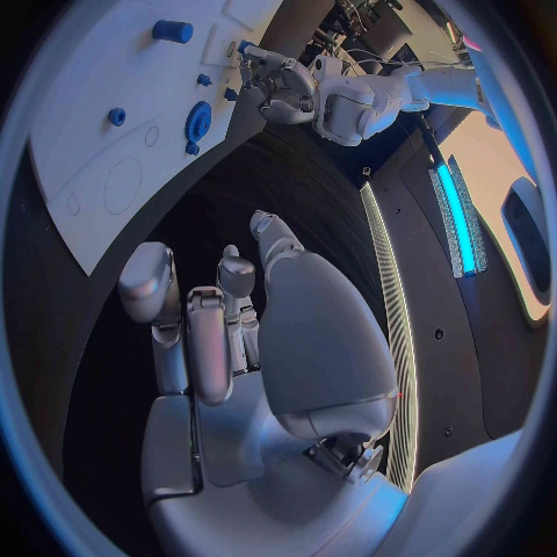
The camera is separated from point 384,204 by 180.9 cm.
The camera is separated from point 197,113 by 17.9 cm.
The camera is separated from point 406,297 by 112.7 cm.
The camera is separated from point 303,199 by 110.4 cm.
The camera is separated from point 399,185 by 163.8 cm.
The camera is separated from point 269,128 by 138.7 cm.
